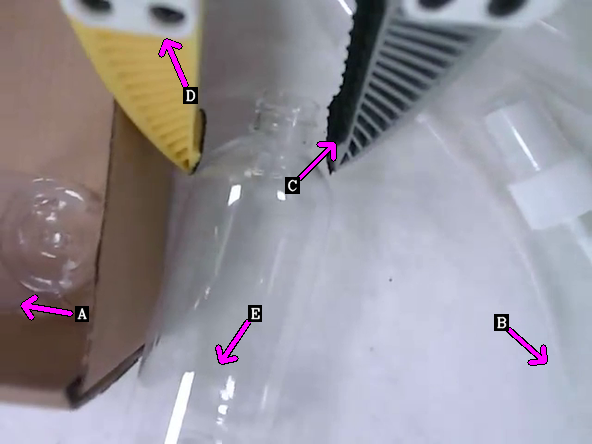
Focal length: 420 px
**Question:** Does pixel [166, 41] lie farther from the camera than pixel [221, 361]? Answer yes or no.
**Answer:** No.

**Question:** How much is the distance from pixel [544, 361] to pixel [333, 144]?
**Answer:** 0.107 meters.

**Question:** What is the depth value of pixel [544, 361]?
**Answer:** 0.145 meters.

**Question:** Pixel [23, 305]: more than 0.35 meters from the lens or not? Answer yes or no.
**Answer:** No.

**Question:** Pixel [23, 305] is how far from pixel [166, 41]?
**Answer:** 0.120 meters.

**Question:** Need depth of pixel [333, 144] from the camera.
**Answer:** 0.118 meters.

